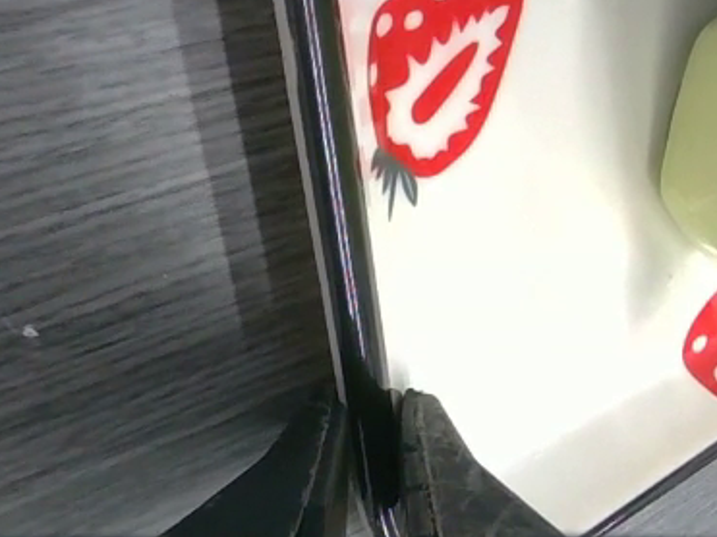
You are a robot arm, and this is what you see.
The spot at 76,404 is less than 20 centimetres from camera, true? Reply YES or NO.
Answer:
YES
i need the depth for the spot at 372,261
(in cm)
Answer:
Somewhere near 13.6 centimetres.
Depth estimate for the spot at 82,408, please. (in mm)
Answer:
Maybe 126 millimetres.
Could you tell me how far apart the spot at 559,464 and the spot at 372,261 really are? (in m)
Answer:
I'd say 0.080 metres.
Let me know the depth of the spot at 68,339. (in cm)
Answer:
Approximately 12.2 centimetres.
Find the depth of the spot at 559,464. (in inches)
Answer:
7.3 inches, roughly.
